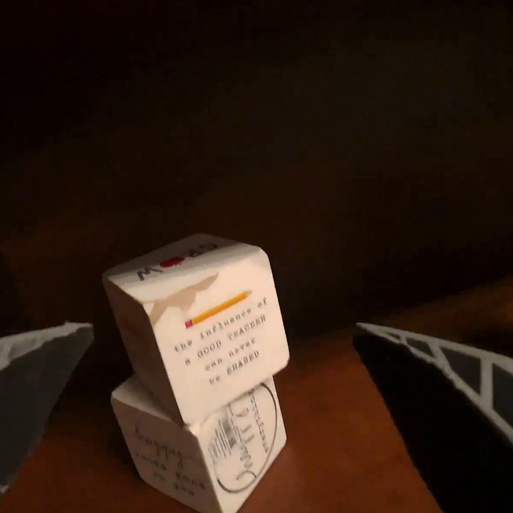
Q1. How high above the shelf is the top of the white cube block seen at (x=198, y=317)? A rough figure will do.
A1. 15 cm.

